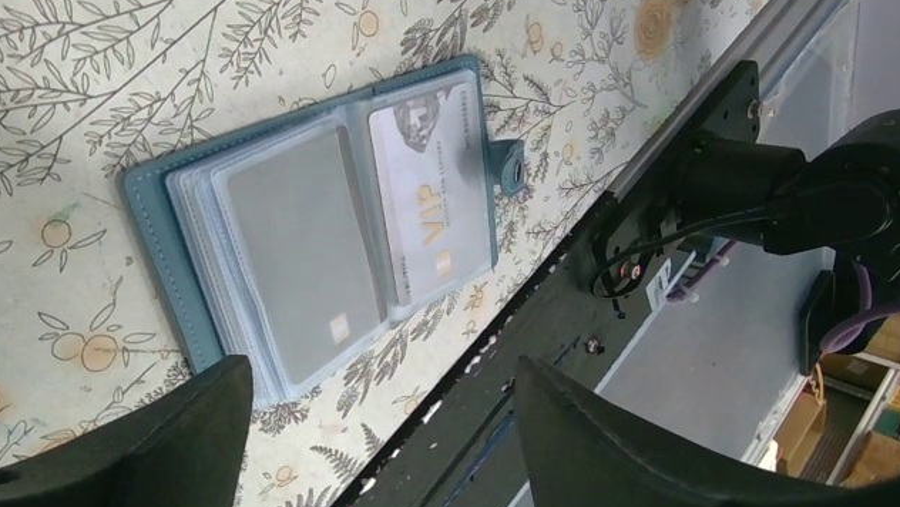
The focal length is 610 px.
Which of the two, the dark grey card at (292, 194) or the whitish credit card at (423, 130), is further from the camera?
the whitish credit card

